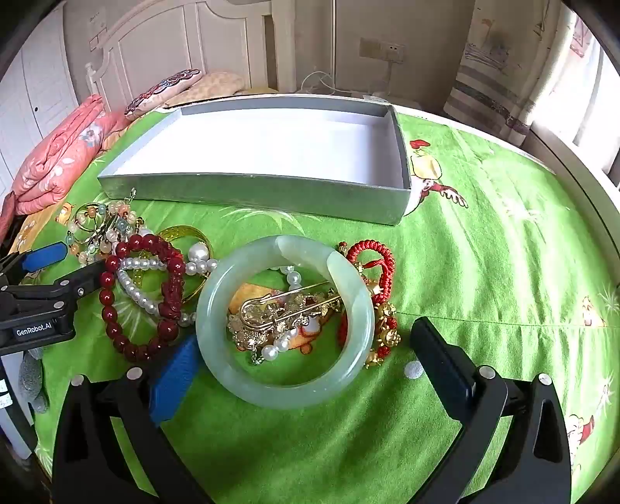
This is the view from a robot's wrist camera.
Check whether the distance from the camera to pixel (397,390) is below 230 mm. Reply YES or NO. Answer: YES
Relative to the camera, is pixel (451,248) farther off than pixel (152,204)? Reply YES or NO. Answer: NO
From the camera, how far is pixel (284,360)? Answer: 106 mm
quick q: pixel (310,255) farther from cam than pixel (120,150)? Reply YES or NO. Answer: NO
